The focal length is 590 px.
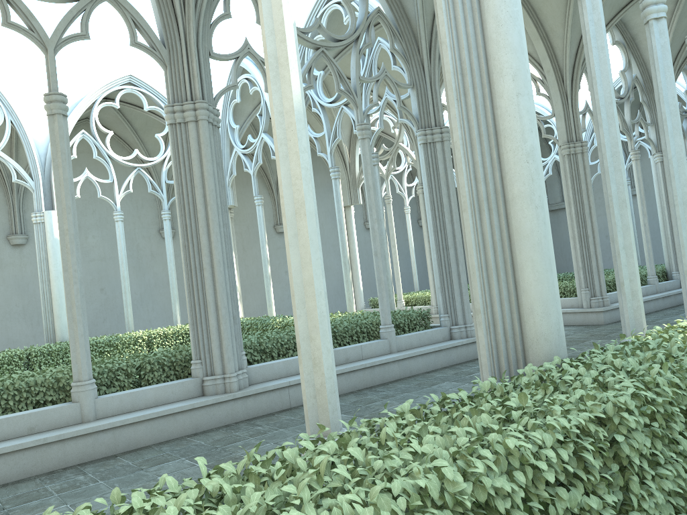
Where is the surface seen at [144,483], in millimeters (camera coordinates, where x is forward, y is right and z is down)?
(5237, -1751, 1993)

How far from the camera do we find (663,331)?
4.29 metres

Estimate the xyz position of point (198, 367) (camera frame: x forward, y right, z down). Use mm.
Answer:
(7431, -1806, 1378)

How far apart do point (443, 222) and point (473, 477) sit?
335 inches

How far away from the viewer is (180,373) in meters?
7.71

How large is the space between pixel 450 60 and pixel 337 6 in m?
9.32

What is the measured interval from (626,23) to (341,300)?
14386 mm

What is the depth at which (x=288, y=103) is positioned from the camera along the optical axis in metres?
3.04

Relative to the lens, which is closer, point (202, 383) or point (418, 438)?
point (418, 438)

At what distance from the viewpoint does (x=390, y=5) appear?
10.3 metres

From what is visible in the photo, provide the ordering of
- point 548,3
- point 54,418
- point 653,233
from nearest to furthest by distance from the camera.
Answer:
point 54,418
point 548,3
point 653,233

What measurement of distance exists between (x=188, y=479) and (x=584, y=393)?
72.2 inches

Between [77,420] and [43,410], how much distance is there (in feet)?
1.20

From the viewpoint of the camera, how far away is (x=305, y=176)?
3.03 meters

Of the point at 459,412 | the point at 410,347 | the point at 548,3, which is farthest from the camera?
the point at 548,3

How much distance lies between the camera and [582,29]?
17.3 ft

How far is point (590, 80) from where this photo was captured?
5.23 m

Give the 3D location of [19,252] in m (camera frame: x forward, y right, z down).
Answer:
(17.70, -9.63, -0.15)

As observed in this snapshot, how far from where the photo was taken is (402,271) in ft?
89.4

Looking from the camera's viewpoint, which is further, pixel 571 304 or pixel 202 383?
pixel 571 304

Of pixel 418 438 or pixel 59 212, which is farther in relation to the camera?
pixel 59 212

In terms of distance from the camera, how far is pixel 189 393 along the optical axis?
24.0 feet

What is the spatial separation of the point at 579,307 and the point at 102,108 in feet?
48.8
